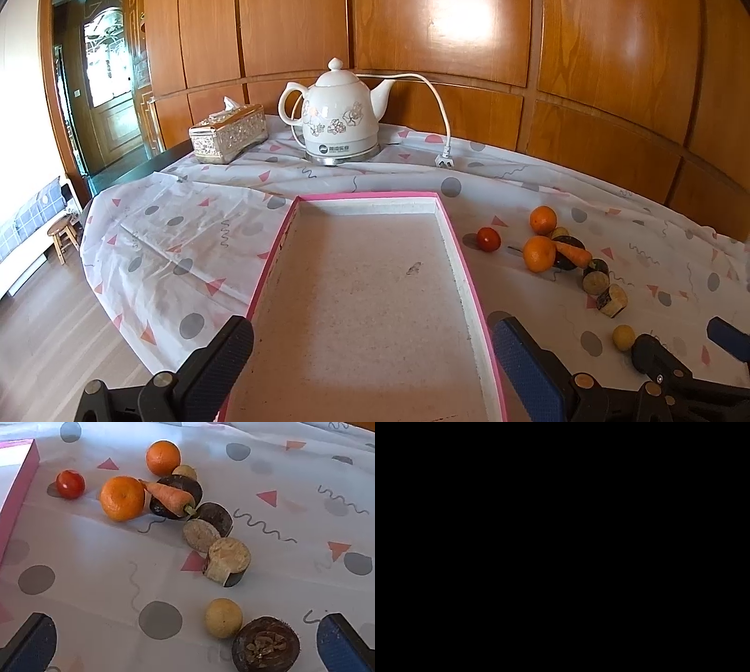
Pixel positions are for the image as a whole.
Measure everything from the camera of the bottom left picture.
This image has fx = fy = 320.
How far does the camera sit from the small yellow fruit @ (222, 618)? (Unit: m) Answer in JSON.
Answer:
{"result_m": 0.202}
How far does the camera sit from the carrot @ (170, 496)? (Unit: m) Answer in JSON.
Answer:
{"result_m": 0.267}
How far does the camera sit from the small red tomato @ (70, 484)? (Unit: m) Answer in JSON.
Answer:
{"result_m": 0.300}
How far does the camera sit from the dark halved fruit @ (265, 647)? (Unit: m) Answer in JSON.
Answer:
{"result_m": 0.181}
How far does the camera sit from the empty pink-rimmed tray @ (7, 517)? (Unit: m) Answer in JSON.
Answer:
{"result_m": 0.255}
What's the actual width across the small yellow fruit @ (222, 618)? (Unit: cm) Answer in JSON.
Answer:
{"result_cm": 2.7}
